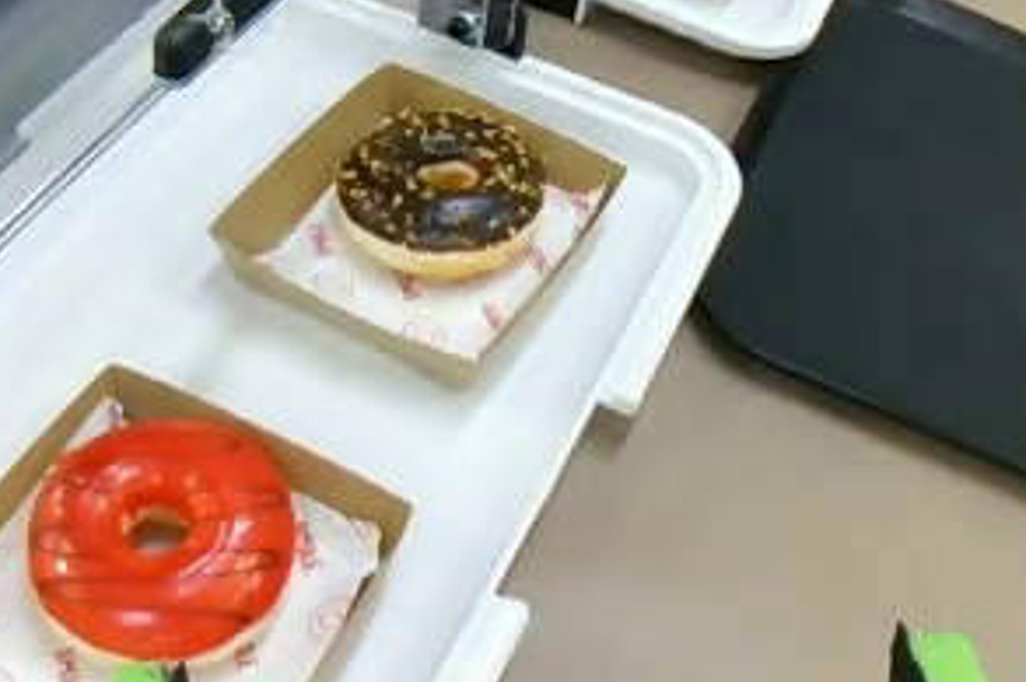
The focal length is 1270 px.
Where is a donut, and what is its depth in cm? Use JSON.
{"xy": [166, 515], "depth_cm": 42.7}
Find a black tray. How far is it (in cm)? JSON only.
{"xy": [968, 232], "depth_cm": 62.1}
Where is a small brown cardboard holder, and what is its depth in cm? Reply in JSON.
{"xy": [274, 201], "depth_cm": 54.7}
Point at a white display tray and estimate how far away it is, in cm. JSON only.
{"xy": [113, 278], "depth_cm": 53.2}
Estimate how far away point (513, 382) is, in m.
0.517
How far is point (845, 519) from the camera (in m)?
0.494
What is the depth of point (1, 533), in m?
0.439
